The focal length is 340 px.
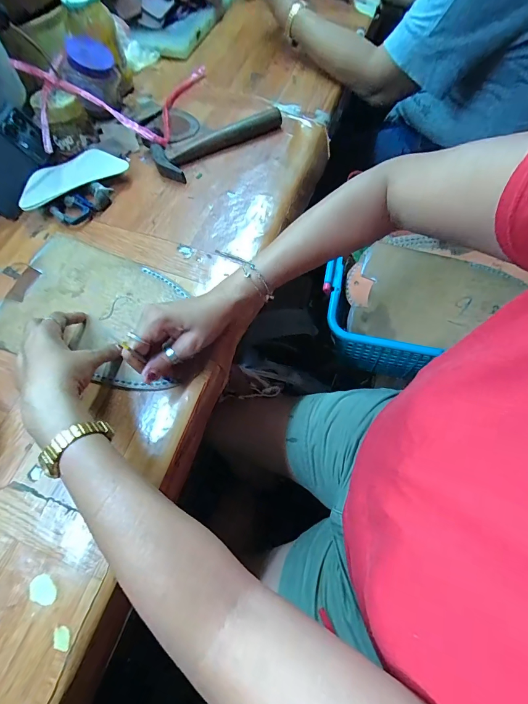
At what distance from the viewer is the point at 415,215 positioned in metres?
0.326

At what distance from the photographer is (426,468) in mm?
244

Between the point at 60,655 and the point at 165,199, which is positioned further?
the point at 165,199

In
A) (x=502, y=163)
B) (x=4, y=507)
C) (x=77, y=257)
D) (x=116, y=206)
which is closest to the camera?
(x=502, y=163)

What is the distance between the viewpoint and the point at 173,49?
698 mm

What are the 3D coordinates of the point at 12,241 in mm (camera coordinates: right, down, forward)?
(-375, -165, 513)

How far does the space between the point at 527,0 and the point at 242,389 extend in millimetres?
678

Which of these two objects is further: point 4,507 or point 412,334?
point 412,334

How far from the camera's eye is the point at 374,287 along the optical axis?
1.919 ft

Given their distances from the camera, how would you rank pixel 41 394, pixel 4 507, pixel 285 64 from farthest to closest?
pixel 285 64 > pixel 4 507 > pixel 41 394

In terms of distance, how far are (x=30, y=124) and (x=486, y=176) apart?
66.1 centimetres

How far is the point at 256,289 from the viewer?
0.367m

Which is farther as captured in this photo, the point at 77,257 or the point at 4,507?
the point at 77,257

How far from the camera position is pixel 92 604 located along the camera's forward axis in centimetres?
31.1

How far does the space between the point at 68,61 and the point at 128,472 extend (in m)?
0.656

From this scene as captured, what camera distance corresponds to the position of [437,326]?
55.1cm

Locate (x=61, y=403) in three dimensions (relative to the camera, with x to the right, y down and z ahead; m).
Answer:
(-0.170, 0.043, 0.289)

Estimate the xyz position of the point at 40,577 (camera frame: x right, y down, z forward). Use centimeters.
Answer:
(-20.8, 21.0, 32.0)

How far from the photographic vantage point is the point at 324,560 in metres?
0.476

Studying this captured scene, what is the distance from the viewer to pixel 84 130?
1.824 feet

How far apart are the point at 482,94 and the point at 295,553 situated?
2.562ft

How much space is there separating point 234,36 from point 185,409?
82.4cm

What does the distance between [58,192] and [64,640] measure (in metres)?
0.553
